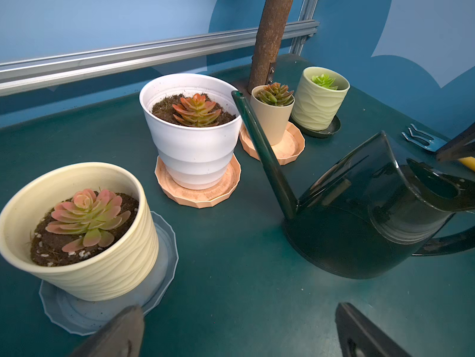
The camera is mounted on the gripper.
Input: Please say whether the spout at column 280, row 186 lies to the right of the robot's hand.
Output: yes
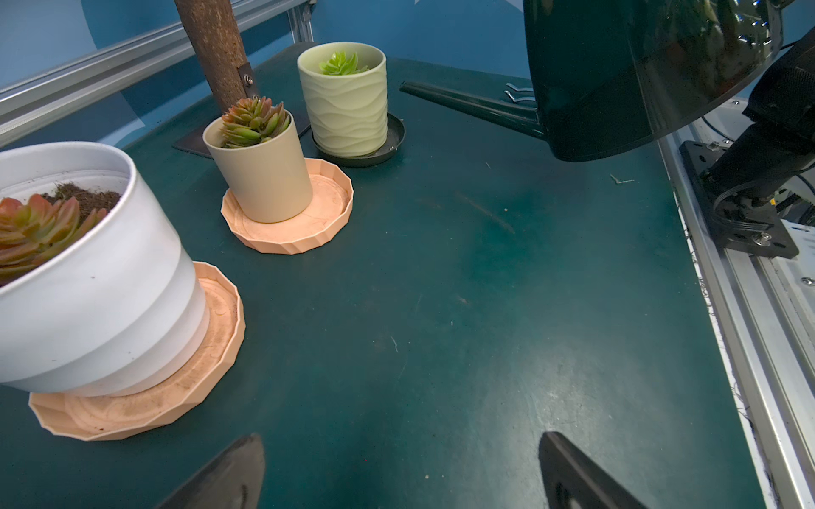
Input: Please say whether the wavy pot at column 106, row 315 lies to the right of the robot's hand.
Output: no
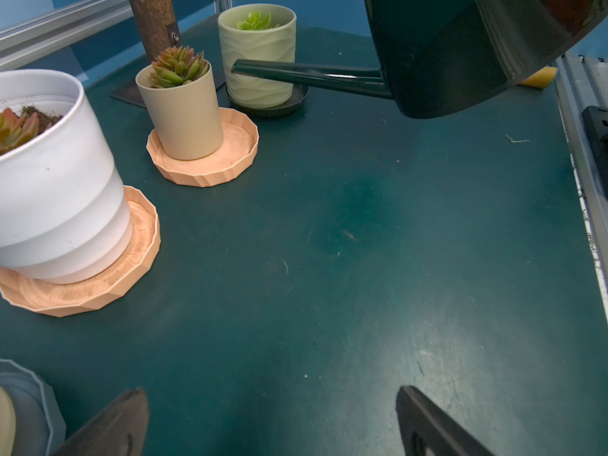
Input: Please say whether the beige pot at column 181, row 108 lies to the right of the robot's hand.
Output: no
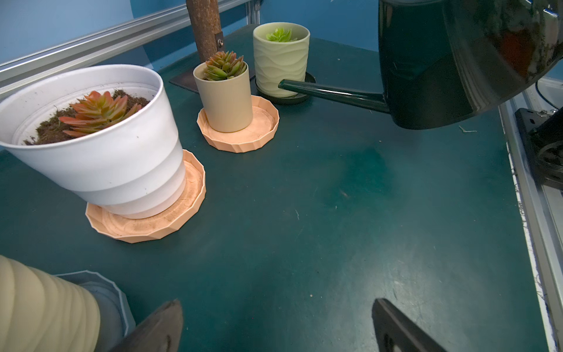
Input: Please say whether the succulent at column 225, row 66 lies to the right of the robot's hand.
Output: no
